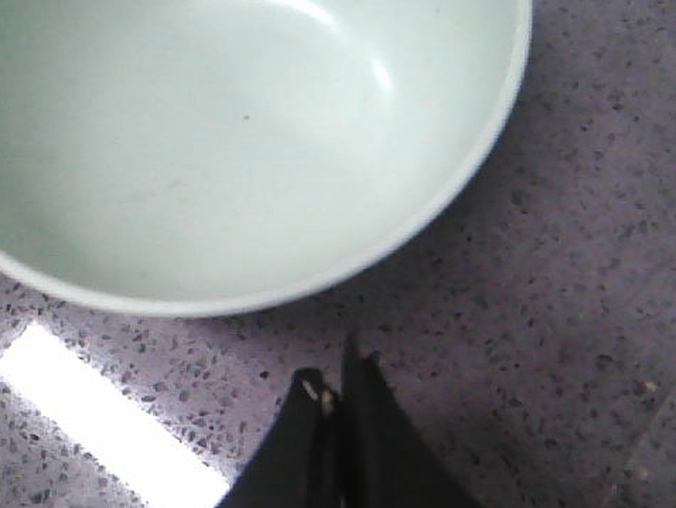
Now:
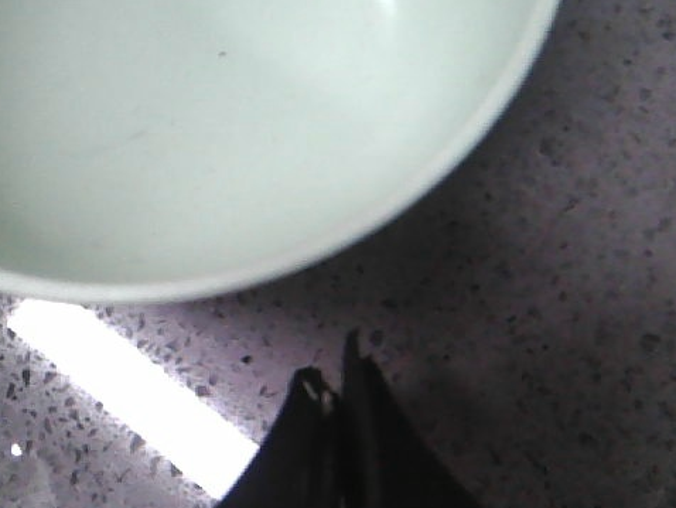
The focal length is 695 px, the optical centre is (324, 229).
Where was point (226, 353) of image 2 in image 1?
[247, 369]
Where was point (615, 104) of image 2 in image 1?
[574, 163]
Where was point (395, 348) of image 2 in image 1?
[390, 365]
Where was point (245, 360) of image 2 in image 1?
[263, 375]
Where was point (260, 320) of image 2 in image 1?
[276, 341]
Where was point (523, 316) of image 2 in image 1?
[498, 339]
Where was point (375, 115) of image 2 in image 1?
[374, 170]
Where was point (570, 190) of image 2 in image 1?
[537, 234]
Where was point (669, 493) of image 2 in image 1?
[621, 488]
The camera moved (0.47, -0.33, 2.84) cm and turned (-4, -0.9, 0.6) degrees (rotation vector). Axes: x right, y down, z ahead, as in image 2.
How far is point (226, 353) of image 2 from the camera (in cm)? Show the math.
Match in image 1: (247, 369)
Lens distortion: small
Corrected for the turn = (247, 369) rotated by (4, 0.9, -0.6) degrees = (260, 320)
Disparity in x = 260 - 226 = 34 px
Pixels from centre = 260 - 324 = -64 px
Depth = (focal length * move right - pixels from centre * move ahead) / disparity = (695 * 0.47 - (-64) * 2.84) / 34 = (326.65 - (-181.76)) / 34 = 508.41 / 34 = 15.0 cm
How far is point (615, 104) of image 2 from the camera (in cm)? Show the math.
Match in image 1: (574, 163)
Lens distortion: small
Corrected for the turn = (574, 163) rotated by (4, 0.9, -0.6) degrees = (588, 110)
Disparity in x = 588 - 615 = -27 px
Pixels from centre = 588 - 324 = 264 px
Depth = (focal length * move right - pixels from centre * move ahead) / disparity = (695 * 0.47 - 264 * 2.84) / (-27) = (326.65 - 749.76) / (-27) = -423.11 / (-27) = 15.7 cm
